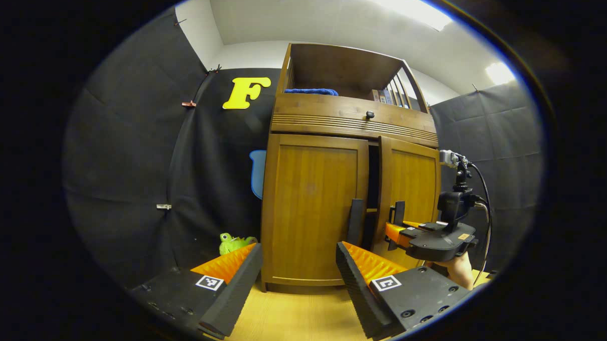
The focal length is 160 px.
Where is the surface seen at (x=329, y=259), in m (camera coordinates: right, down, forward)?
(0.077, 0.294, 0.398)

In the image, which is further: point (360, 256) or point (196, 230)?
point (196, 230)

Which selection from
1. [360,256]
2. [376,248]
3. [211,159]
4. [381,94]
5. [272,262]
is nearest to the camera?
[360,256]

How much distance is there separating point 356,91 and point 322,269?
1.051 metres

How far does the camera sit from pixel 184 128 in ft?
2.546

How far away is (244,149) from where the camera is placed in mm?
879

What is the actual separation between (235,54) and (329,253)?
1768mm

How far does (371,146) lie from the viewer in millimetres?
446

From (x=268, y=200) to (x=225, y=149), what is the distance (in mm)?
624

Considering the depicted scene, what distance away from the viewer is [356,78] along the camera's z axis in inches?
30.64

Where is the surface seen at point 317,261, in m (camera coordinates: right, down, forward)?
(0.044, 0.298, 0.398)

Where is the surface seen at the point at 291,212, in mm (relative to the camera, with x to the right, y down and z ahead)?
(-32, 127, 410)

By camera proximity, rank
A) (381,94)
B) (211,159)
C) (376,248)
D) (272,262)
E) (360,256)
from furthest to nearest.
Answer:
(211,159) → (381,94) → (272,262) → (376,248) → (360,256)

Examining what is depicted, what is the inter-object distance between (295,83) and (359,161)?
0.786 m

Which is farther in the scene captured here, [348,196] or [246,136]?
[246,136]

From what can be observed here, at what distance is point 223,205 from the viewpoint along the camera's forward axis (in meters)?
0.821

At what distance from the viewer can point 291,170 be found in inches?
16.70

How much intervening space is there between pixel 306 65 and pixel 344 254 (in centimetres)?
96.6

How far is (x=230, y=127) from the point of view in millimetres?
877

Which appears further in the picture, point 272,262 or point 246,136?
point 246,136

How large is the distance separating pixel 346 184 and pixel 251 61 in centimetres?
135.1

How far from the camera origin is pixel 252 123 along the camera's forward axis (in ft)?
2.971

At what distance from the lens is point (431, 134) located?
1.403ft
